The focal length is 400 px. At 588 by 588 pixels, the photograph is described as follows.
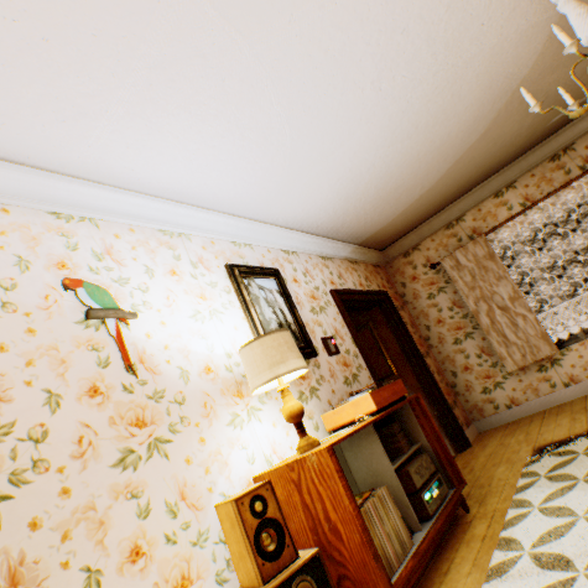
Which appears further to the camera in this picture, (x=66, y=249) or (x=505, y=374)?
(x=505, y=374)

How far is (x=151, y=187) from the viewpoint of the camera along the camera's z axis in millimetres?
3077

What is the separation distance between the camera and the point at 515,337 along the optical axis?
5.58m

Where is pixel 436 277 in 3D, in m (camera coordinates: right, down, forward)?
(2.29, -0.27, 6.33)

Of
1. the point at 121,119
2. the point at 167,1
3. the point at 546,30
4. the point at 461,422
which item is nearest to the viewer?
the point at 167,1

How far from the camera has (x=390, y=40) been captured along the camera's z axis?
8.93ft

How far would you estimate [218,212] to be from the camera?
12.3 feet

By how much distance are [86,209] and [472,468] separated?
448 centimetres

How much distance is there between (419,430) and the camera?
339 cm

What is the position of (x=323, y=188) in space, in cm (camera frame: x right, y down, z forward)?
(32, -111, 415)

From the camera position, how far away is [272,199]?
394 centimetres

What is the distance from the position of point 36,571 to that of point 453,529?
8.97ft

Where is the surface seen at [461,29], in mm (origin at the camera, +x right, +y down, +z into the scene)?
(1250, -1979, 2898)

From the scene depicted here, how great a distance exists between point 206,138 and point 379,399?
2.35 metres

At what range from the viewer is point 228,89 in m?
2.55

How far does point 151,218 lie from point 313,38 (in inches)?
68.4

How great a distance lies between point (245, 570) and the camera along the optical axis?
195 cm

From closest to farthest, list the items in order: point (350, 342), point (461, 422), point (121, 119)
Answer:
1. point (121, 119)
2. point (350, 342)
3. point (461, 422)

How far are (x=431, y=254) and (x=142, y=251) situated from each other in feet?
15.8

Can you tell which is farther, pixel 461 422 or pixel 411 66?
pixel 461 422

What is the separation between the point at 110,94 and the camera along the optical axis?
2.25 meters

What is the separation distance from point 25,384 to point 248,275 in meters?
2.05

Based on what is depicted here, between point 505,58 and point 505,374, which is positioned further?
point 505,374
